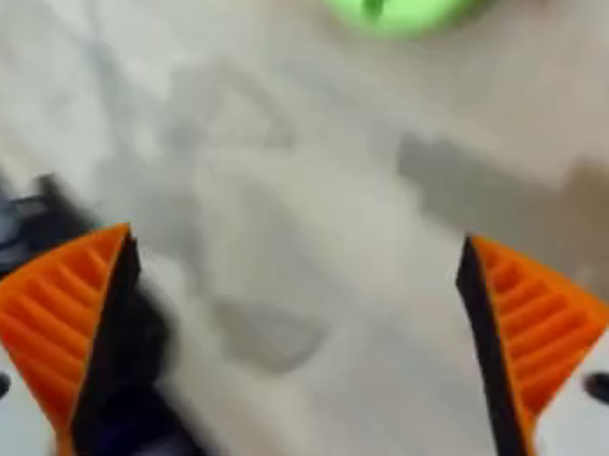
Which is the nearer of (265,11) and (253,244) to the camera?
(265,11)

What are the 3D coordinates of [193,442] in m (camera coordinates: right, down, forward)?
(-0.079, 0.153, 0.454)

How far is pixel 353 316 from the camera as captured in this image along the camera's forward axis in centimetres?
31.7

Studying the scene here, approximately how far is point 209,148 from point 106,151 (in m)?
0.118

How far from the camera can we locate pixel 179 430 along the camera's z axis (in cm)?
46.3

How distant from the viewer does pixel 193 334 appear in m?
0.421

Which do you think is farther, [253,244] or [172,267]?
[172,267]

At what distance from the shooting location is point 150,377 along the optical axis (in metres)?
0.463

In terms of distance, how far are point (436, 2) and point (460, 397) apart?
0.546ft

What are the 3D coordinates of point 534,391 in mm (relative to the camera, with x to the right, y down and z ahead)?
(41, 29, 117)

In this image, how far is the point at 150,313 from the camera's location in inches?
17.49

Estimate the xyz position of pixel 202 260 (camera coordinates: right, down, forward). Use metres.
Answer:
(-0.063, 0.020, 0.394)

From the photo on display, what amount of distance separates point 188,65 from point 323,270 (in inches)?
5.44

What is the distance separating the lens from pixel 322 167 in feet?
1.002

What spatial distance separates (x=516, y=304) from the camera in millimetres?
139

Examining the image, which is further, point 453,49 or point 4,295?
point 453,49

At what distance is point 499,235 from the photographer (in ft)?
0.825

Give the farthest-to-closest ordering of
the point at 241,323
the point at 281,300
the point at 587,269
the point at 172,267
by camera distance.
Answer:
the point at 172,267
the point at 241,323
the point at 281,300
the point at 587,269

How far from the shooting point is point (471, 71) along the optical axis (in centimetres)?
24.0

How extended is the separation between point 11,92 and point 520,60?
443mm

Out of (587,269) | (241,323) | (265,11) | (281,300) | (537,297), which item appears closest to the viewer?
(537,297)

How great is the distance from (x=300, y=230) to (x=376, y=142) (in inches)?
2.73
